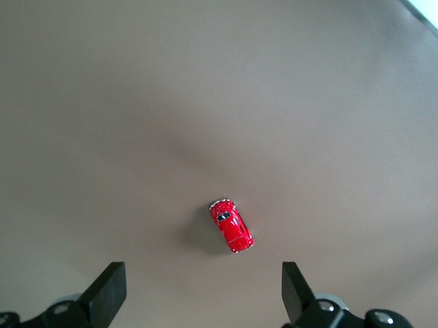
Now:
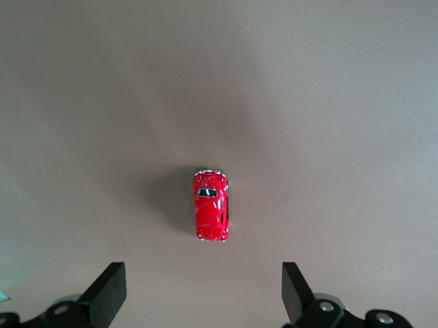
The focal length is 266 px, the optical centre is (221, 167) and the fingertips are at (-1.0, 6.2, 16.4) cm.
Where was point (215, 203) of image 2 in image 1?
[232, 221]
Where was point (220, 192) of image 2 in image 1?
[231, 212]
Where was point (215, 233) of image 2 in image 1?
[243, 242]
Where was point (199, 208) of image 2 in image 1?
[223, 230]
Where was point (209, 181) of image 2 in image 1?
[221, 208]
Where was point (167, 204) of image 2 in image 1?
[201, 240]
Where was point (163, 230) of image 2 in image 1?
[207, 261]
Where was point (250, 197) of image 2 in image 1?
[253, 206]
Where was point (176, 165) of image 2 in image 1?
[194, 208]
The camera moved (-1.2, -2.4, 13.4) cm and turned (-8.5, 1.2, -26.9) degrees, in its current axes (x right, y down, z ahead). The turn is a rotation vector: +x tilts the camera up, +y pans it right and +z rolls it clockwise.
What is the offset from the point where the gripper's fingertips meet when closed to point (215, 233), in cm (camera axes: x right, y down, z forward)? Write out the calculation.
Match in image 1: (243, 242)
Lens distortion: small
With the camera's turn undone = (243, 242) rotated by (8.5, -1.2, 26.9) degrees = (211, 203)
Disparity in y = 203 - 233 = -30 px
Pixels from centre = 203 - 167 = 36 px
Depth = (focal length · move down - pixels from centre · move ahead) / disparity = (266 · (-2.4) - 36 · 13.4) / (-30) = (-638.4 - 482.4) / (-30) = -1120.8 / (-30) = 37.4 cm
Right of the camera = (x - centre x) · depth / focal length = (215 - 221) · 37.4 / 266 = -0.8 cm
Down from the camera = (y - centre y) · depth / focal length = (233 - 167) · 37.4 / 266 = 9.3 cm
Offset = (right, down, depth) - fingertips = (-0.8, 9.3, 37.4) - (-1.0, 6.2, 16.4) = (0.2, 3.1, 21.0) cm
Between the fingers? no
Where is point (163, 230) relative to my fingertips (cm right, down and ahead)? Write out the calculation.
Match in image 1: (207, 261)
Lens distortion: small
With the camera's turn undone = (207, 261) rotated by (8.5, -1.2, 26.9) degrees = (171, 203)
Disparity in y = 203 - 230 = -27 px
Pixels from centre = 203 - 167 = 36 px
Depth = (focal length · move down - pixels from centre · move ahead) / disparity = (266 · (-2.4) - 36 · 13.4) / (-27) = (-638.4 - 482.4) / (-27) = -1120.8 / (-27) = 41.5 cm
Right of the camera ≈ -9.1 cm
Down from the camera ≈ 10.0 cm
Offset = (right, down, depth) - fingertips = (-9.1, 10.0, 41.5) - (-1.0, 6.2, 16.4) = (-8.1, 3.8, 25.1) cm
Between the fingers? no
